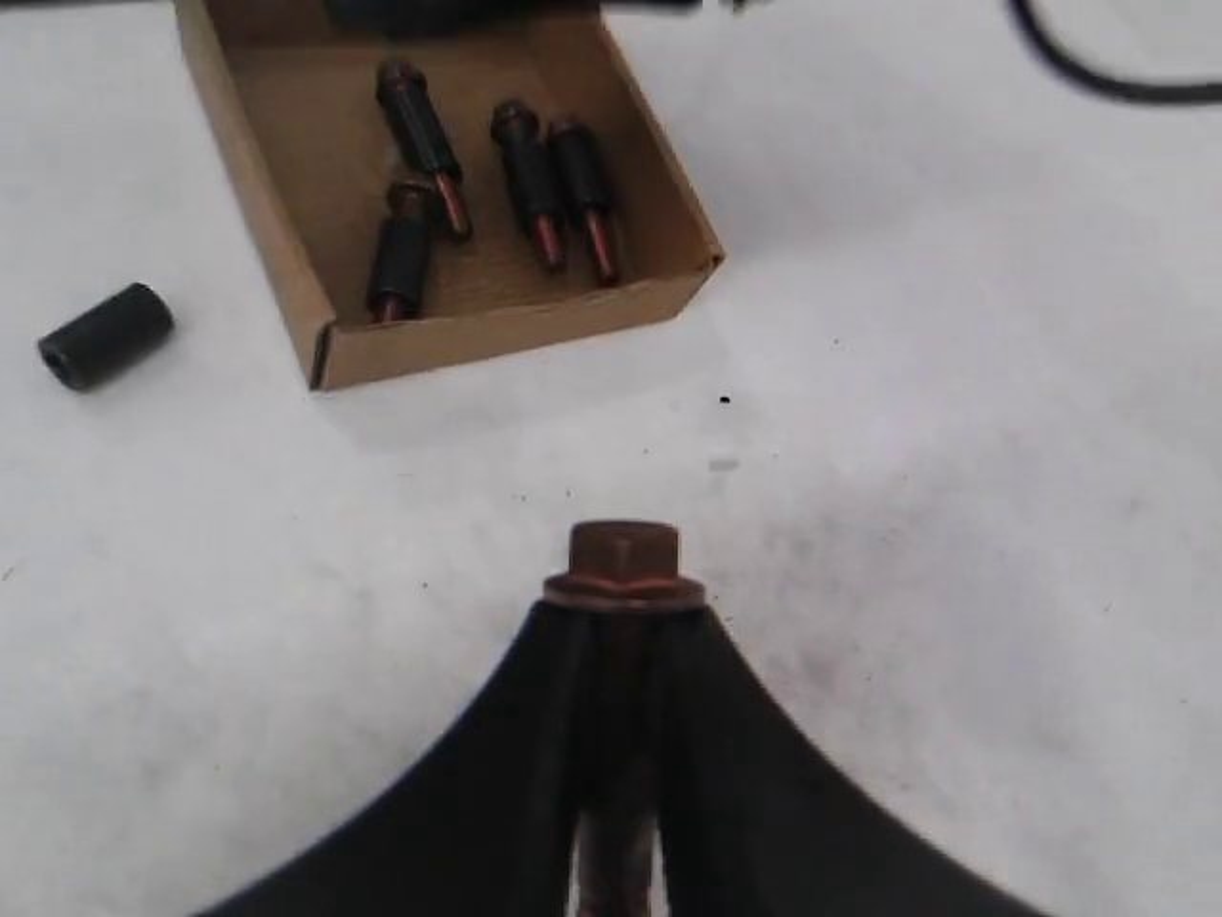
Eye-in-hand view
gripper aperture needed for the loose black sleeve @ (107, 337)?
roughly 2.1 centimeters
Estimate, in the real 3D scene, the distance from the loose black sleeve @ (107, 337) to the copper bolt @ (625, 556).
Looks like 25.5 centimeters.
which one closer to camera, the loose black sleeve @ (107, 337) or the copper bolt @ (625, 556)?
Closer: the copper bolt
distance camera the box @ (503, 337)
I'd estimate 34.7 centimeters.
